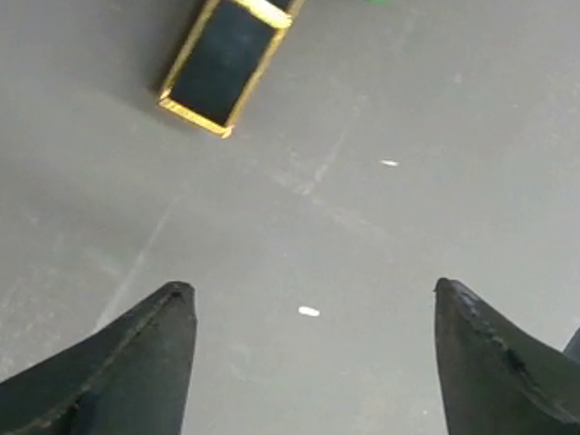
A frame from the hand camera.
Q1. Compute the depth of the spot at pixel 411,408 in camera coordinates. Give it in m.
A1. Its depth is about 0.279 meters.

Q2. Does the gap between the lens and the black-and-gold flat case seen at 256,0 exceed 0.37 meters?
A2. no

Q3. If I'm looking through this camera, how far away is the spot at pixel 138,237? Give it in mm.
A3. That's 223 millimeters.

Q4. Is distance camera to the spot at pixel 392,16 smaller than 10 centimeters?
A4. no

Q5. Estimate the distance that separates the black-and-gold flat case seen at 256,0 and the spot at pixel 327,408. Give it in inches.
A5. 6.2 inches

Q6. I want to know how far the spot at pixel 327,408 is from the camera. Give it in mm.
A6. Roughly 267 millimeters.

